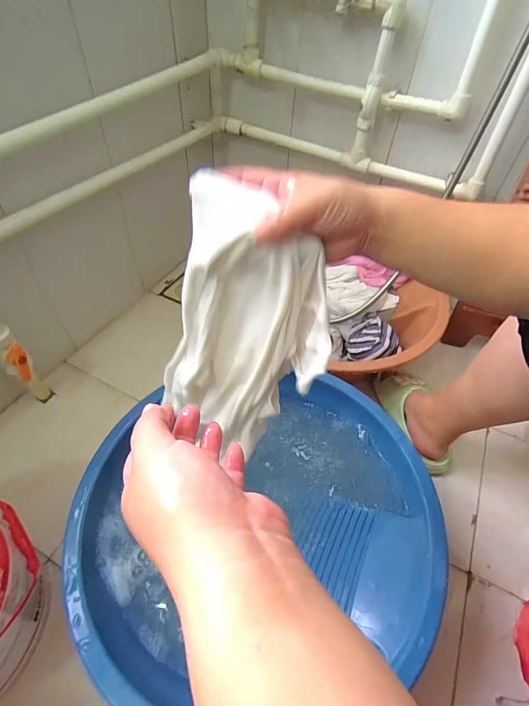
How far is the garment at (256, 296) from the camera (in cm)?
34.9
